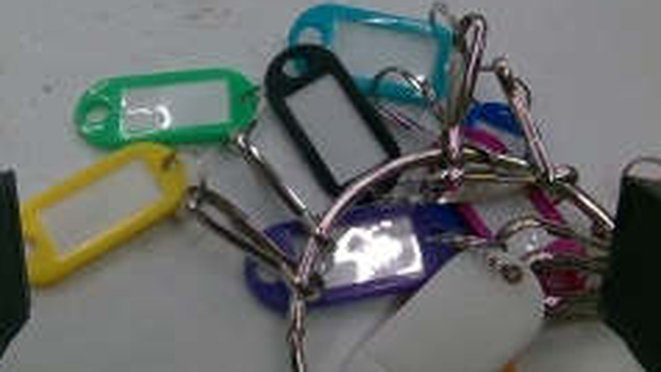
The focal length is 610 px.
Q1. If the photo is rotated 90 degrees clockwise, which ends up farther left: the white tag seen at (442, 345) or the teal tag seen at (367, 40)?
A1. The white tag

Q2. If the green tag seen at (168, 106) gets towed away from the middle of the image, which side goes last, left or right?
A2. Right

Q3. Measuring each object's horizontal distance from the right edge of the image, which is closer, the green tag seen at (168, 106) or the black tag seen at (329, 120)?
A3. The black tag

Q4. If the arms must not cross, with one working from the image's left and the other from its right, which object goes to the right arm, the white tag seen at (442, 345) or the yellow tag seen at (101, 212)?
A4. The white tag

